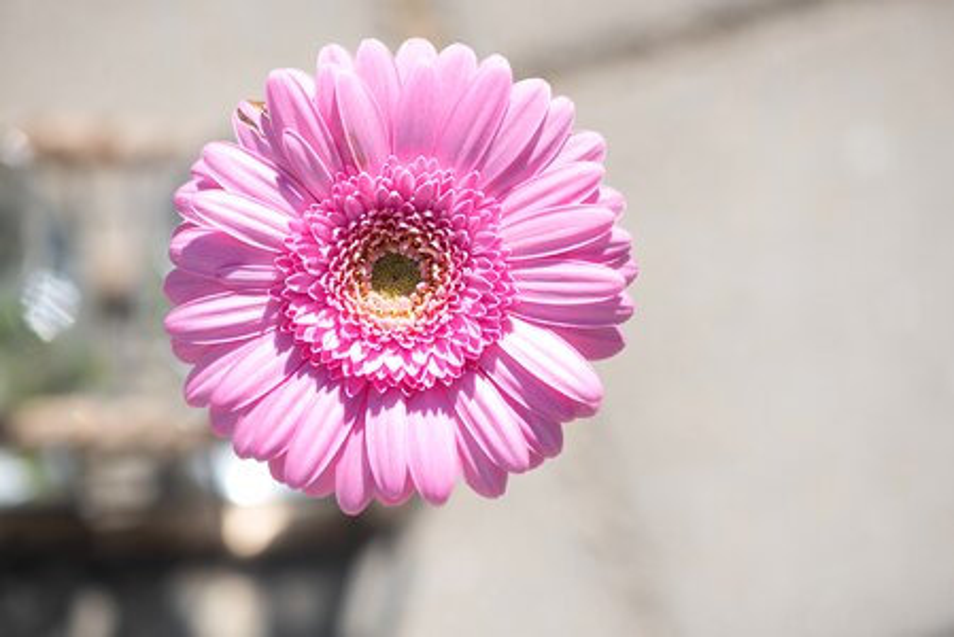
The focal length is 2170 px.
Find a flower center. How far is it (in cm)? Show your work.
Location: (398, 277)
Opposite edges: (309, 357), (487, 196)
Apparent size = √((487 - 309)² + (357 - 196)²) = 240 px
True size ≈ 5.1 cm
Depth = focal length × true size / apparent size = 2170 × 5.1 / 240 = 46.1 cm
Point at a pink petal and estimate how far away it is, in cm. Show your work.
Location: (578, 313)
Opposite edges: (513, 313), (632, 311)
Apparent size = √((632 - 513)² + (313 - 311)²) = 119 px
True size ≈ 2.5 cm
Depth = focal length × true size / apparent size = 2170 × 2.5 / 119 = 45.6 cm
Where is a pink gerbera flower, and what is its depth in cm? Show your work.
Location: (400, 274)
Opposite edges: (239, 453), (561, 100)
Apparent size = √((561 - 239)² + (453 - 100)²) = 478 px
True size ≈ 9.9 cm
Depth = focal length × true size / apparent size = 2170 × 9.9 / 478 = 44.9 cm
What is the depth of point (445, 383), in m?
0.458
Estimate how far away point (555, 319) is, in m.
0.453
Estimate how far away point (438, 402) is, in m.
0.459
